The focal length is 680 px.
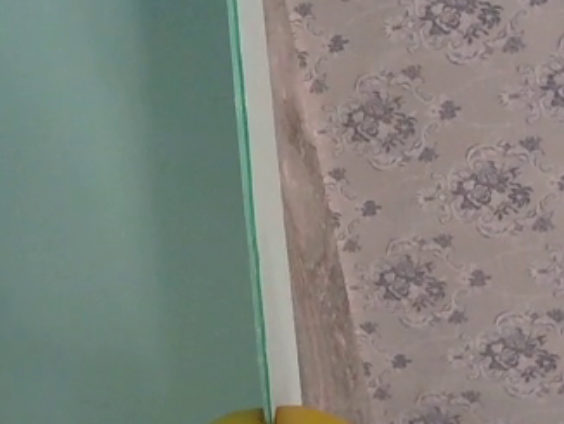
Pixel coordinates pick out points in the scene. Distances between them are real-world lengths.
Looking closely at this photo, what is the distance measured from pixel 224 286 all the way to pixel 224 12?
5.2 centimetres

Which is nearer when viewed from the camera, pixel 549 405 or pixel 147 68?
pixel 147 68

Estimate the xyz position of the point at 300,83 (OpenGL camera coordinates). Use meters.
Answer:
(0.011, 0.081, -0.424)

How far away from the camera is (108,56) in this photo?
137 mm

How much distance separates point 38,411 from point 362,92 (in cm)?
35.3

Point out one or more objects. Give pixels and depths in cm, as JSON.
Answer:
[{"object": "box", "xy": [71, 205], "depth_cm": 14.1}]

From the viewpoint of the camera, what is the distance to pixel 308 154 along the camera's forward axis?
419mm

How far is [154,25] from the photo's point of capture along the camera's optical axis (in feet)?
0.437

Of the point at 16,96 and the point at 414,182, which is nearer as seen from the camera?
the point at 16,96

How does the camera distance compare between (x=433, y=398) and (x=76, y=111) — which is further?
(x=433, y=398)

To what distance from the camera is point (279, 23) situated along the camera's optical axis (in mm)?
405

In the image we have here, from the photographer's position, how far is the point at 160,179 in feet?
0.438

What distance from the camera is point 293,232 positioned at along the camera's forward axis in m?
0.382

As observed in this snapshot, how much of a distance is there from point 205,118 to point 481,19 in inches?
13.25

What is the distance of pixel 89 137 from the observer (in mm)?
139

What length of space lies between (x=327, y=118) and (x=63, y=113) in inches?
13.39

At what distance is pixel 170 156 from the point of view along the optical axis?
0.133m

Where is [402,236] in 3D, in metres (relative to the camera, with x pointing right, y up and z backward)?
(0.083, -0.016, -0.473)
